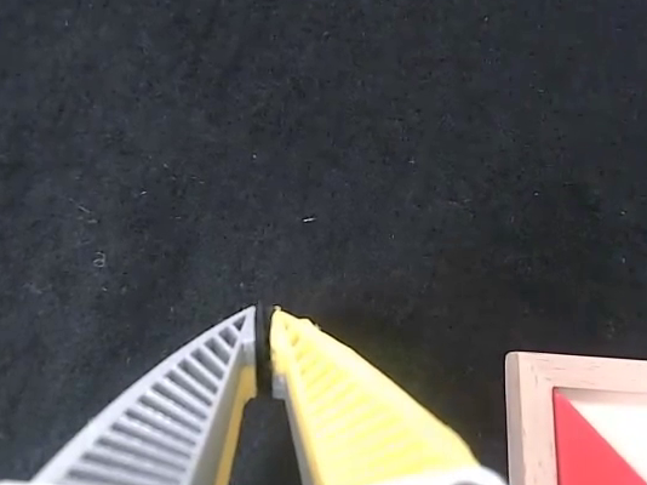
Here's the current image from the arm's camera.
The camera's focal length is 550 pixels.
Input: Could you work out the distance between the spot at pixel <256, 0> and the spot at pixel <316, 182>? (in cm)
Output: 7 centimeters
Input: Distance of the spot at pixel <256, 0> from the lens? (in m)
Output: 0.20 meters
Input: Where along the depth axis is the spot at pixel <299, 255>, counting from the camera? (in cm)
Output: 18 centimeters
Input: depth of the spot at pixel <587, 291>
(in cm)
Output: 19 centimeters
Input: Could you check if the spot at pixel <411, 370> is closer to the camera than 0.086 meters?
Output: No
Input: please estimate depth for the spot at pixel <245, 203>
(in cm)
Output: 18 centimeters
